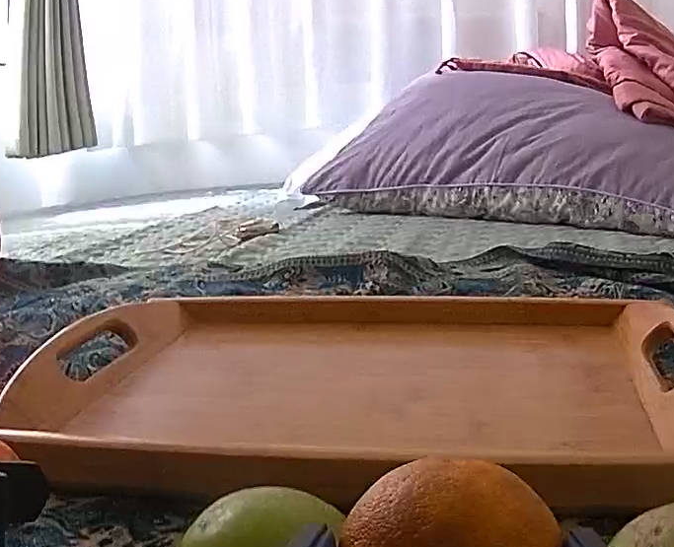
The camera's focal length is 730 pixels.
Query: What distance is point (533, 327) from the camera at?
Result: 47.7 cm
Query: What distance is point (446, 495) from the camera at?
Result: 12.1 cm
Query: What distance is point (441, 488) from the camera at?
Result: 12.3 cm
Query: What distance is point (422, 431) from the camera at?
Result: 33.3 cm
